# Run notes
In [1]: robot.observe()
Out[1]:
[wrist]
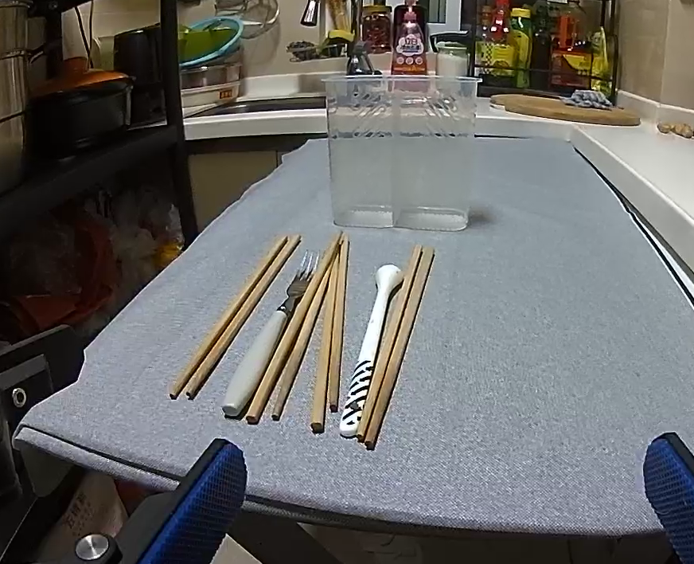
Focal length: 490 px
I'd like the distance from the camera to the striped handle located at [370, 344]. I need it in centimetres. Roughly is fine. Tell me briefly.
The striped handle located at [370, 344] sits about 30 cm away.
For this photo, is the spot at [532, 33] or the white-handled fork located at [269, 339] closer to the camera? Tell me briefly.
The white-handled fork located at [269, 339], by the look of it.
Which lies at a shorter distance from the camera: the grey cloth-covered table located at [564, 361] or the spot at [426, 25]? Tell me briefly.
Going with the grey cloth-covered table located at [564, 361].
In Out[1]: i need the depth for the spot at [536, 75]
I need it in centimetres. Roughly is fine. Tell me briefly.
Maybe 119 cm.
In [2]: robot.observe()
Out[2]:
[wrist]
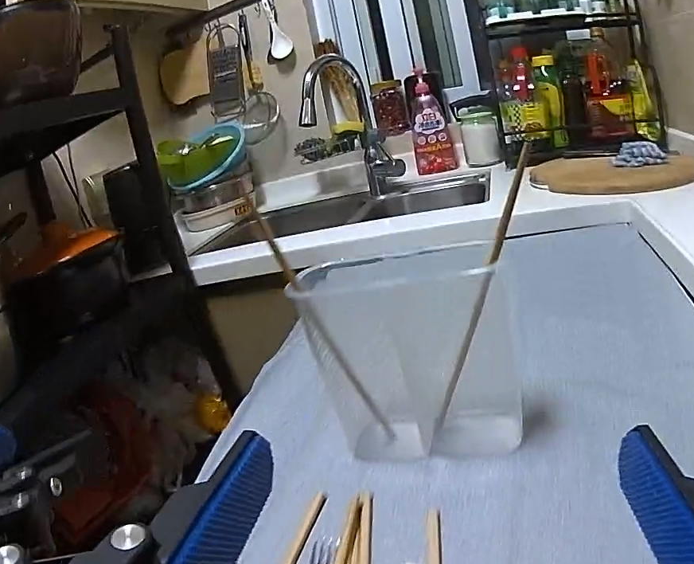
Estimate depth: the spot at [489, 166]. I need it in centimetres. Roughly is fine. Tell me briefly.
About 118 cm.
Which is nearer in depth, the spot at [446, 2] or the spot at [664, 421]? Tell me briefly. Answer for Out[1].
The spot at [664, 421] is closer to the camera.
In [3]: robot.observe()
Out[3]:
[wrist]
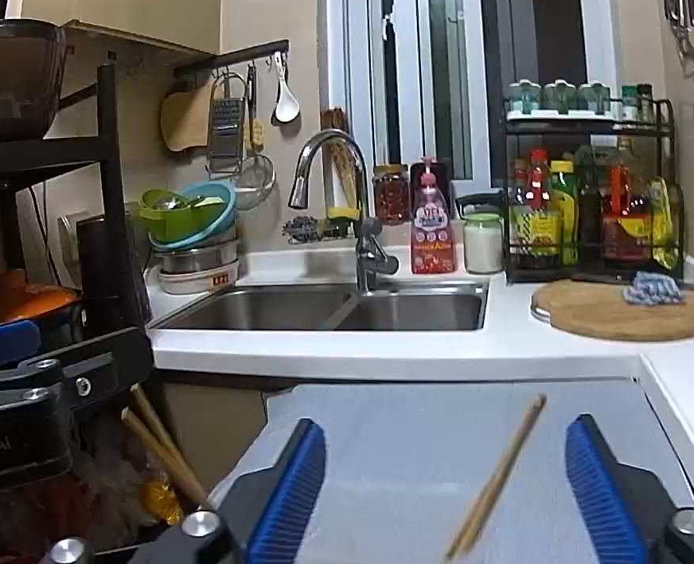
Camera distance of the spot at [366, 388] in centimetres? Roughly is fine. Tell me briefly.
70 cm, roughly.
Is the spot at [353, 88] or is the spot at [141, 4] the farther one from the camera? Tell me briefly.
Probably the spot at [353, 88].
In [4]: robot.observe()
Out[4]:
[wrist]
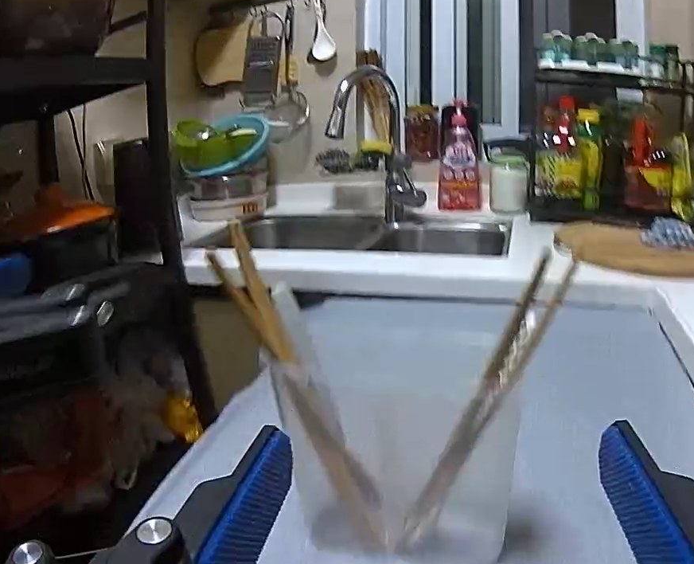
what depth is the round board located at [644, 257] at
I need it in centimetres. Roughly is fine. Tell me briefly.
69 cm, roughly.
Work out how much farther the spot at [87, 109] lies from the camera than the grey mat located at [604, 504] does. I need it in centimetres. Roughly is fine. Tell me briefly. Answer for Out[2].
Around 43 cm, I think.
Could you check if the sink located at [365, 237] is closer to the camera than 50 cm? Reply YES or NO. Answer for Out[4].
NO
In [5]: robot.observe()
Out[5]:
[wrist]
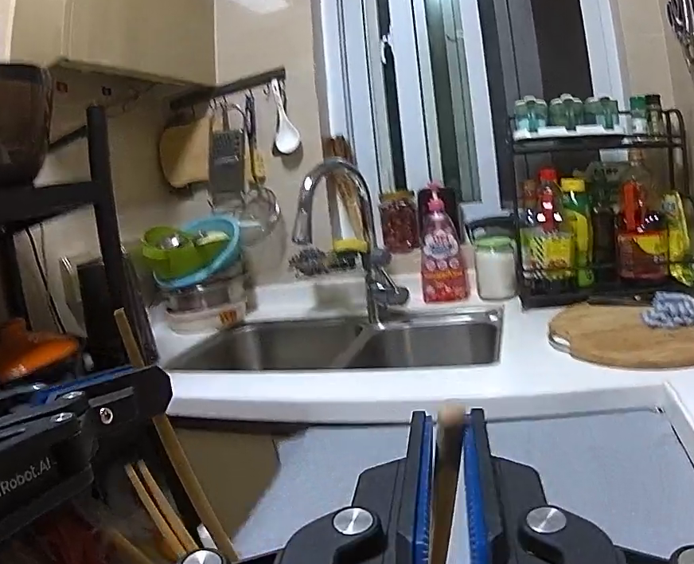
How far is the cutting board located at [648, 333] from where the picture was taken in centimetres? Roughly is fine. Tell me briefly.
Roughly 66 cm from the viewpoint.
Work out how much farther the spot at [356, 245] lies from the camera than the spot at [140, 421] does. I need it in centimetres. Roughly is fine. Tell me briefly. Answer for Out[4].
I'd say 14 cm.
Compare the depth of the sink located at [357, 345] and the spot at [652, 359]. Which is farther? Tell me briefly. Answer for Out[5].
Looks like the sink located at [357, 345].
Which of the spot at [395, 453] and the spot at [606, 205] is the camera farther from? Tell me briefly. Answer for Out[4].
The spot at [606, 205] is farther.
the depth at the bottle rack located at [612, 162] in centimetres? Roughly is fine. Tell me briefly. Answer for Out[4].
Approximately 100 cm.
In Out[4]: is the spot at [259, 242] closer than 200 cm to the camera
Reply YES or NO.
YES
